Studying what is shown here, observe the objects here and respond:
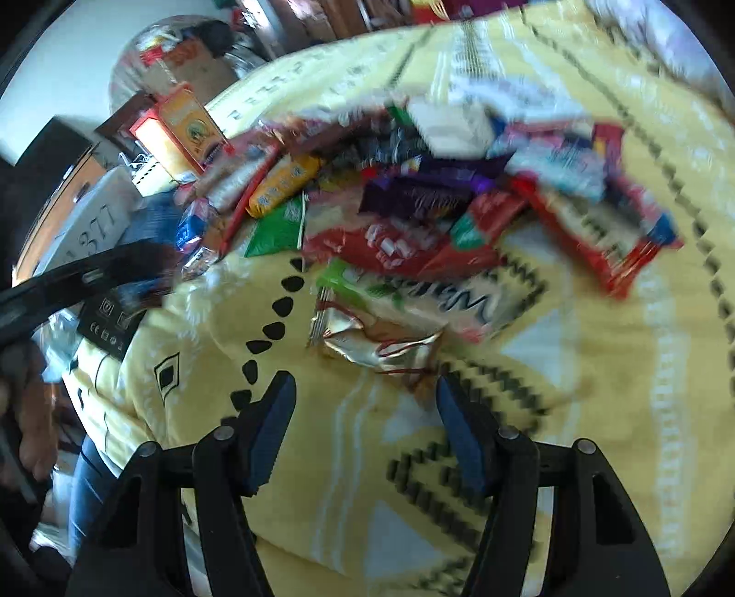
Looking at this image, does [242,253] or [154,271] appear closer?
[154,271]

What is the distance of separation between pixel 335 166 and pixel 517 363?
18.2cm

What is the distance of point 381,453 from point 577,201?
0.170 m

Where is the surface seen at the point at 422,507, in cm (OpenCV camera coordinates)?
(2.3, 8.4, 9.4)

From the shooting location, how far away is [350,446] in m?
0.120

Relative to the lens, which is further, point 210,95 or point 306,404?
point 210,95

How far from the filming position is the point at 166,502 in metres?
0.049

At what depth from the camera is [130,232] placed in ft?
0.712

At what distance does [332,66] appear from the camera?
0.482 metres

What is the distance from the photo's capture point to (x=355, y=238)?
0.137 metres

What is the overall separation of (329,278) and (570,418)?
146 millimetres

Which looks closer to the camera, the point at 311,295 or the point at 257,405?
the point at 257,405

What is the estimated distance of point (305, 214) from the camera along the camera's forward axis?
0.681 ft

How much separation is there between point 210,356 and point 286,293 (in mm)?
75

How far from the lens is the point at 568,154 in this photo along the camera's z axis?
0.120m

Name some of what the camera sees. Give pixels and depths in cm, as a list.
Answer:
- crumpled gold wrapper (381, 345): 13.0 cm
- green-and-white wafer pack (413, 299): 13.5 cm

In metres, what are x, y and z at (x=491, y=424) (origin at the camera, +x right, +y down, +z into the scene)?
(0.039, 0.038, 0.078)

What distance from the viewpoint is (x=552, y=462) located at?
0.202 ft
